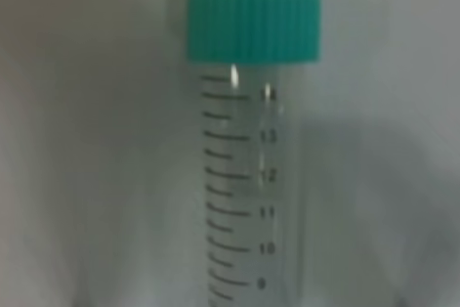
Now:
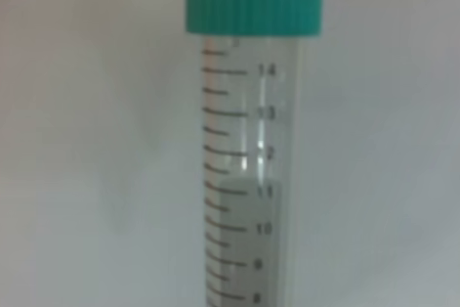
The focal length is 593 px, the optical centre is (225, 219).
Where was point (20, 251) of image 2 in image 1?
out of view
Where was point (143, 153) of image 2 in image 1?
[113, 218]
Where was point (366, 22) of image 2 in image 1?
out of view
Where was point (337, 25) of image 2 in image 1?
out of view
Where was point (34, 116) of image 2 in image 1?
out of view
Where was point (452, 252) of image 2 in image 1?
out of view
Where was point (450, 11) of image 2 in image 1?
out of view
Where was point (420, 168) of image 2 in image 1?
out of view
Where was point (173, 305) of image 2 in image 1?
out of view
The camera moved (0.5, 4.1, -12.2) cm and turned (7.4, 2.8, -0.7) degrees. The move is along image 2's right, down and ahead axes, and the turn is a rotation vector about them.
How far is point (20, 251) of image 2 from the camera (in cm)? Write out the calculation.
In image 1: out of view, so can't triangulate
Estimated depth ≈ 24.2 cm
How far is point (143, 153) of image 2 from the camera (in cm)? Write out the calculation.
In image 1: (113, 218)
Lens distortion: small
Without the rotation = (113, 218) rotated by (-7.4, -2.8, 0.7) degrees = (81, 294)
Disparity in y = 294 - 153 = 141 px
Pixels from centre = 294 - 219 = 75 px
Depth = (focal length · move down - pixels from centre · move ahead) / disparity = (593 · 4.1 - 75 · (-12.2)) / 141 = (2431.3 - (-915)) / 141 = 3346.3 / 141 = 23.7 cm
